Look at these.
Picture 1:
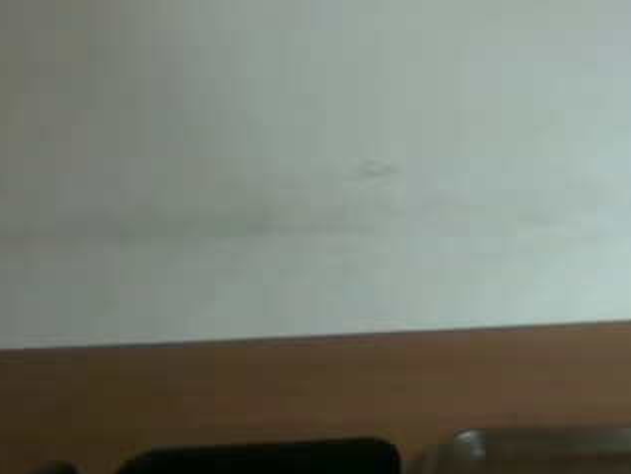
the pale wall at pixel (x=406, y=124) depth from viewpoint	59.2 centimetres
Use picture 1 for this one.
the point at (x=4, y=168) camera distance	66.5 centimetres
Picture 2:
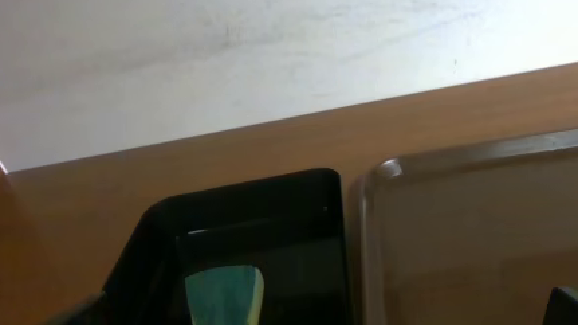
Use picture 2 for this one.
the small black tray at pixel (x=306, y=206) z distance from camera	41.6 centimetres
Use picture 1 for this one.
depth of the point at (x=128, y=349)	69.6 centimetres
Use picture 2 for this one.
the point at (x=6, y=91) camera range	66.0 centimetres
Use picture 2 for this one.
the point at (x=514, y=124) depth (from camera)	46.6 centimetres
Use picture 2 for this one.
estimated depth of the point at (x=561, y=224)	31.8 centimetres
